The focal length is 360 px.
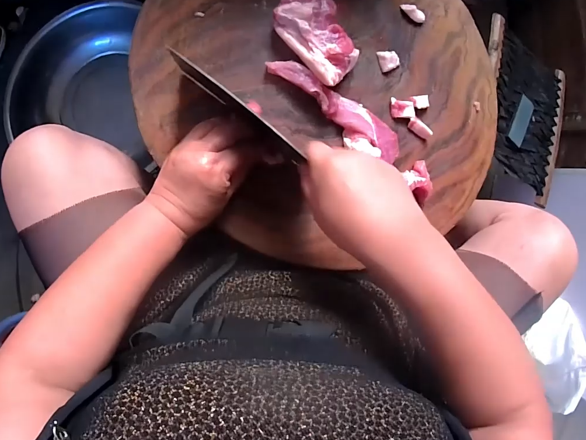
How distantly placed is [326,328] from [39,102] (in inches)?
28.74

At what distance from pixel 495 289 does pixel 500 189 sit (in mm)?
563

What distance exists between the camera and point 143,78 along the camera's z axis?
35.5 cm

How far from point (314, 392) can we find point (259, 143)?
249 mm

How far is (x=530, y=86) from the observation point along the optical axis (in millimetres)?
585

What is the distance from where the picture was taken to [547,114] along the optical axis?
0.577 m

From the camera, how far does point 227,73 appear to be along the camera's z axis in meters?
0.381

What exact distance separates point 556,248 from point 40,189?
1.897ft

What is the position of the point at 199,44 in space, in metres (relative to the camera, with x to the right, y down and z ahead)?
(-0.099, -0.205, 0.370)

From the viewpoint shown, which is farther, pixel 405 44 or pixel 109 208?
pixel 405 44

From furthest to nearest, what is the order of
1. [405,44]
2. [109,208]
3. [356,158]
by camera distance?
[405,44]
[109,208]
[356,158]

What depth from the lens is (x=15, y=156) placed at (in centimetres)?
28.2

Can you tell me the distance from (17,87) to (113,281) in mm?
596

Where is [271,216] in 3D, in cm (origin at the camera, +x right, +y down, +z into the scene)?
(-2.4, -0.3, 39.4)

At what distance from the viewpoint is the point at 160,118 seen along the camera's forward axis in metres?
0.364

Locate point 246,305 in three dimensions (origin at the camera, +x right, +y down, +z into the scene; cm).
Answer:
(-4.2, 7.9, 32.5)

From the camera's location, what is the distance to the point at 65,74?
63.1 centimetres

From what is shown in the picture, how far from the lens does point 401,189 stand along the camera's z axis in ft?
0.896

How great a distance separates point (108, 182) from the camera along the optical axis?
1.107 ft

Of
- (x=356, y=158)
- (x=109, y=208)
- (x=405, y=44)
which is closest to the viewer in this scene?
(x=356, y=158)

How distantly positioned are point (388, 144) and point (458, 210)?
0.432 ft

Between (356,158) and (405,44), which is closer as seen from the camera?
(356,158)
